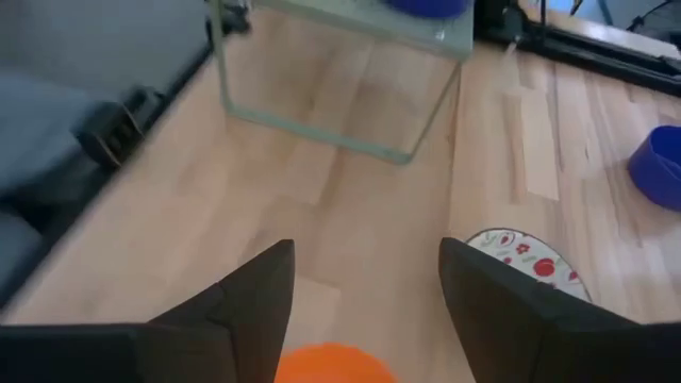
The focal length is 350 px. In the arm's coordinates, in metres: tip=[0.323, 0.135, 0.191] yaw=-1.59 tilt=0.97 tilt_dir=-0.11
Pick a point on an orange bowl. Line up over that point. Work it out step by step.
Orange bowl: pixel (335, 365)
Where the gripper would land: (321, 352)
Gap right in the image ~ 0.012 m
Gap up in the image ~ -0.006 m
Image right, in the arm's axes = (cos(yaw), sin(yaw)) = (cos(-1.59), sin(-1.59)) = (-0.019, -1.000)
Image up, in the arm's axes = (-sin(yaw), cos(yaw)) = (1.000, -0.019)
Move = gap right * image right + gap up * image up = 0.012 * (-0.019, -1.000) + (-0.006) * (1.000, -0.019) = (-0.006, -0.012) m
Target = tip + move = (0.323, 0.135) + (-0.006, -0.012) = (0.317, 0.123) m
Length of the move = sqrt((-0.006)**2 + (-0.012)**2) = 0.013 m
Lined up before the move (within 0.02 m)? 0.013 < 0.02, so yes
